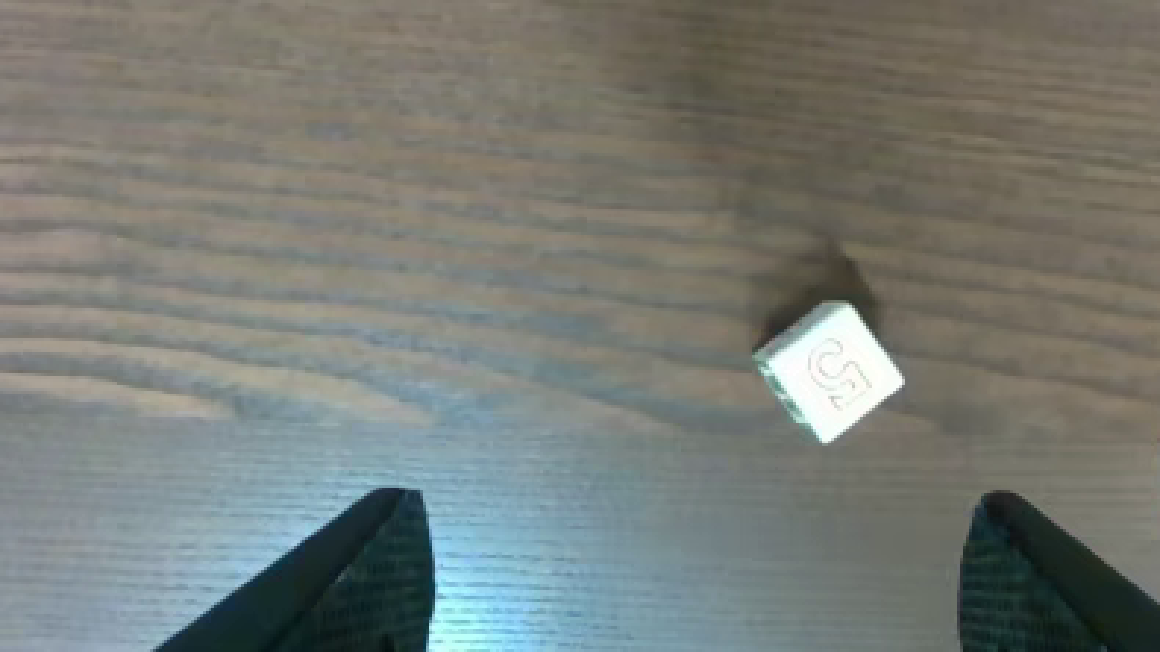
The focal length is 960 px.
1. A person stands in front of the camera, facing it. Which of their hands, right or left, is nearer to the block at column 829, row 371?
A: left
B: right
A
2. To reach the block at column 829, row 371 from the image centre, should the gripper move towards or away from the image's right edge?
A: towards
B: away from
A
